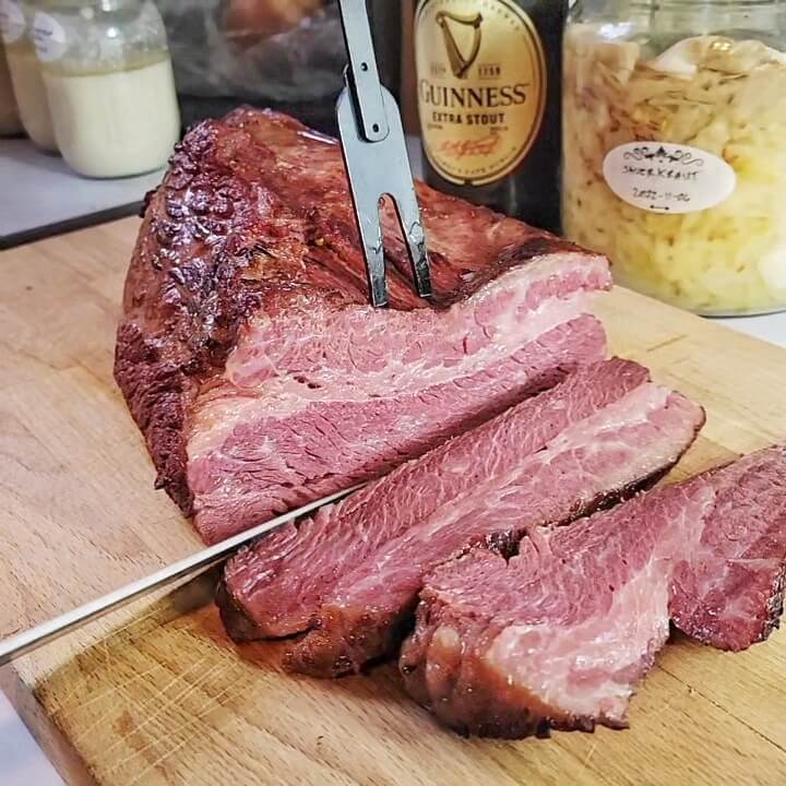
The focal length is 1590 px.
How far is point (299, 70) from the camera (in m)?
0.851
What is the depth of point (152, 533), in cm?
56.0
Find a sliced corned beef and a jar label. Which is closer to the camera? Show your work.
Sliced corned beef: at (307, 328), depth ≈ 55.1 cm
Jar label: at (668, 177), depth ≈ 64.8 cm
Depths: 55.1 < 64.8
Closer: sliced corned beef
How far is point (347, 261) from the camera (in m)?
0.586
